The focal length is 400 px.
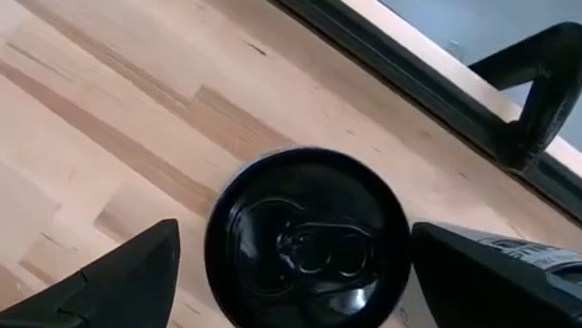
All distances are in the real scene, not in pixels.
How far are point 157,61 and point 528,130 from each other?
23.1cm

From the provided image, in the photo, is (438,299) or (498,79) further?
(498,79)

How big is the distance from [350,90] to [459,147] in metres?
0.08

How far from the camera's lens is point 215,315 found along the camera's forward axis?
25.0 centimetres

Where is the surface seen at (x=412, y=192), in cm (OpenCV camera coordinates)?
(7.9, 1.9, 26.7)

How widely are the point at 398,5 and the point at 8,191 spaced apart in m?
1.15

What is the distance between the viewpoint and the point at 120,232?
245 millimetres

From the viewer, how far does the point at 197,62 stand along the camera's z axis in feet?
0.83

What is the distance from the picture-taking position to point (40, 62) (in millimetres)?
243

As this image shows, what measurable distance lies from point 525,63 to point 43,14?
0.32 meters

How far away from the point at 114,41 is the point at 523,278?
254 mm

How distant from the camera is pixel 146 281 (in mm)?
78

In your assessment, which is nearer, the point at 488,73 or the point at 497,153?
the point at 497,153

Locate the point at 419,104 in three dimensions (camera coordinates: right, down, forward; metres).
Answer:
(0.084, -0.039, 0.267)

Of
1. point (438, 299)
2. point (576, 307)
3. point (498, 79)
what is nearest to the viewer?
point (576, 307)

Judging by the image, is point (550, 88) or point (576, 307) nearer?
point (576, 307)

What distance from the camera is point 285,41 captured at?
261 millimetres

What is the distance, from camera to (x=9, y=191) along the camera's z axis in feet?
0.78

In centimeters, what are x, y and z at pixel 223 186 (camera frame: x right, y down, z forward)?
(-4.3, 1.5, 25.4)

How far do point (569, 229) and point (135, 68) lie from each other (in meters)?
0.31

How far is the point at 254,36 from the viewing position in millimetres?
259

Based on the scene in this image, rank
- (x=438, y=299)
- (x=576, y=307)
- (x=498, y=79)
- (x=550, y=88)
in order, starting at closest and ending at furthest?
(x=576, y=307) → (x=438, y=299) → (x=550, y=88) → (x=498, y=79)

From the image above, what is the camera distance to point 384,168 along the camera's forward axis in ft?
0.87
